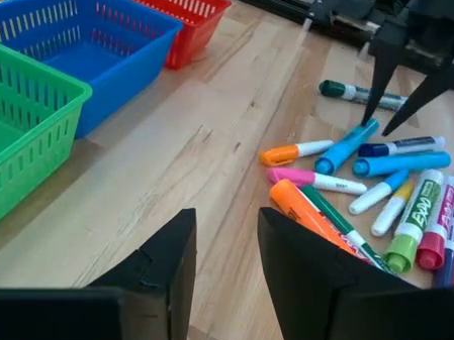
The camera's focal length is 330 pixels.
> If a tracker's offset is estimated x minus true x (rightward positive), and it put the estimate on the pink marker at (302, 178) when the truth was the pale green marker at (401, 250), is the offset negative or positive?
negative
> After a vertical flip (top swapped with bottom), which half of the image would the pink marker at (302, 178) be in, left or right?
right
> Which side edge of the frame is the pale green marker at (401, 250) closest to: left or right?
right
